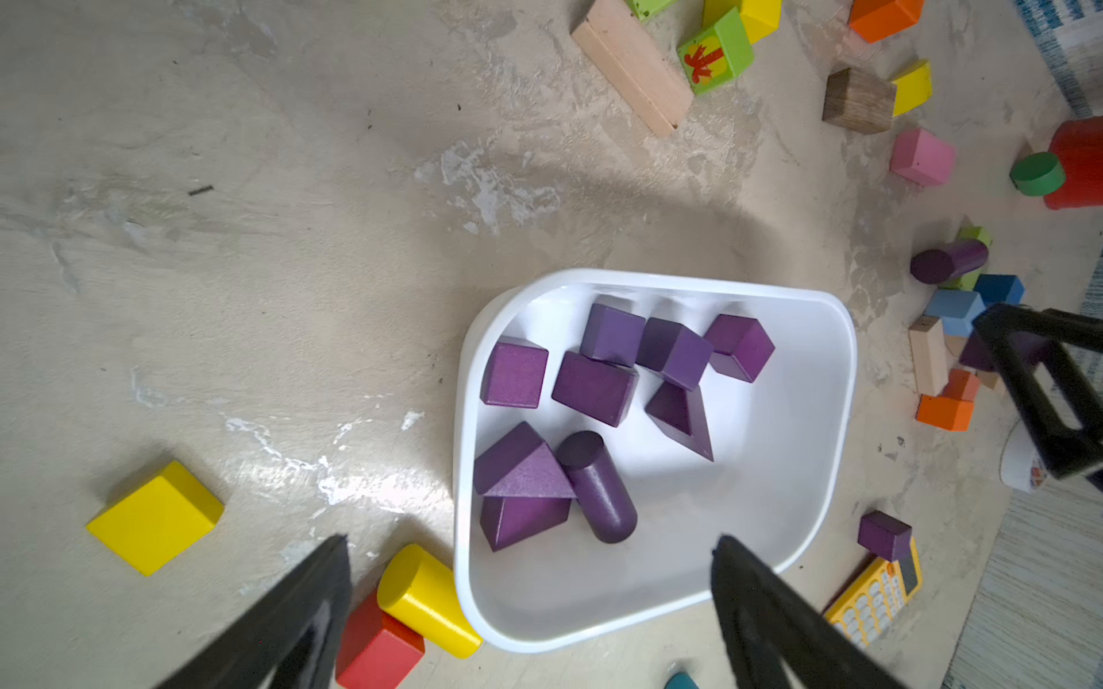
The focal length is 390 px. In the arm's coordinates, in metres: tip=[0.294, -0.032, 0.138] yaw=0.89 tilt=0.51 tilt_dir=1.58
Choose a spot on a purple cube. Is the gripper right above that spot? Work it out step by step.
Purple cube: pixel (737, 336)
Where the gripper would land: (473, 454)
Error right in the picture: about 0.183 m
Error up in the picture: about 0.026 m
Picture right, in the arm's axes = (cos(yaw), sin(yaw)) = (cos(0.89), sin(0.89)) = (0.629, 0.777)
Picture up, in the arm's axes = (-sin(yaw), cos(yaw)) = (-0.777, 0.629)
Move = error right * picture right + error up * picture up = 0.183 * (0.629, 0.777) + 0.026 * (-0.777, 0.629) = (0.095, 0.159) m
Target = tip + move = (0.294, -0.032) + (0.095, 0.159) = (0.389, 0.127) m
Distance to move = sqrt(0.095^2 + 0.159^2) = 0.185 m
Lined up (within 0.02 m)? 0.185 >= 0.02, so no
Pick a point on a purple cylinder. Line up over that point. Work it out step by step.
Purple cylinder: pixel (603, 496)
Where the gripper would land: (473, 454)
Error right in the picture: about 0.082 m
Error up in the picture: about -0.054 m
Picture right, in the arm's axes = (cos(yaw), sin(yaw)) = (cos(0.89), sin(0.89)) = (0.629, 0.777)
Picture up, in the arm's axes = (-sin(yaw), cos(yaw)) = (-0.777, 0.629)
Move = error right * picture right + error up * picture up = 0.082 * (0.629, 0.777) + (-0.054) * (-0.777, 0.629) = (0.094, 0.030) m
Target = tip + move = (0.294, -0.032) + (0.094, 0.030) = (0.388, -0.002) m
Distance to move = sqrt(0.094^2 + 0.030^2) = 0.099 m
Already lined up (within 0.02 m)? 0.099 >= 0.02, so no
